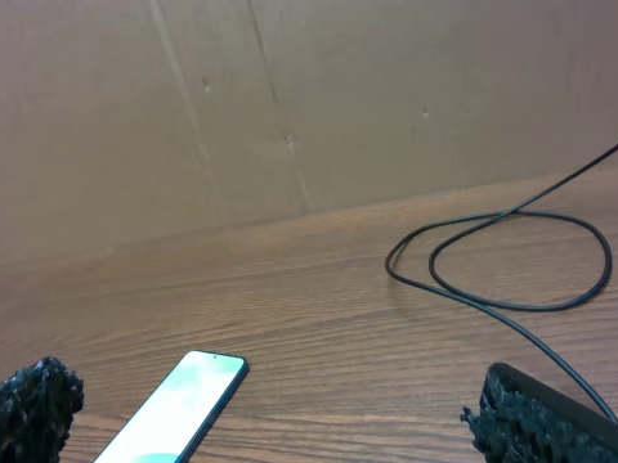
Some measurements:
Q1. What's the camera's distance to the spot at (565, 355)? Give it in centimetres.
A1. 31.2 centimetres

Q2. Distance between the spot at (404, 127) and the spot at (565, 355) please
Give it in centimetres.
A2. 35.4 centimetres

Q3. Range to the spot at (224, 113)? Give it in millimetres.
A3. 616 millimetres

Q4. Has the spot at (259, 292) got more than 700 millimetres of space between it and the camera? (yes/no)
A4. No

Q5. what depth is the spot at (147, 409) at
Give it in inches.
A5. 14.0 inches

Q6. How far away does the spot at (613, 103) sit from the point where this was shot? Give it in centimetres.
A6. 51.7 centimetres

